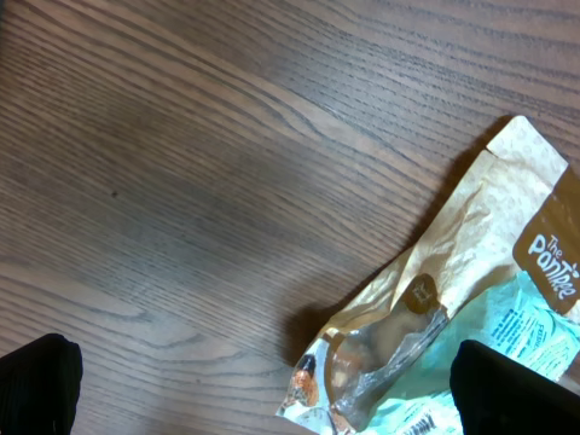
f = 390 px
Q: Work out how far left or right the teal packet at (506, 319) is from the claw.
A: Something like 4.9 inches to the right.
Q: Forward gap along the gripper's pointing direction between gripper tips and the teal packet at (506, 319)?
A: About 3.4 inches.
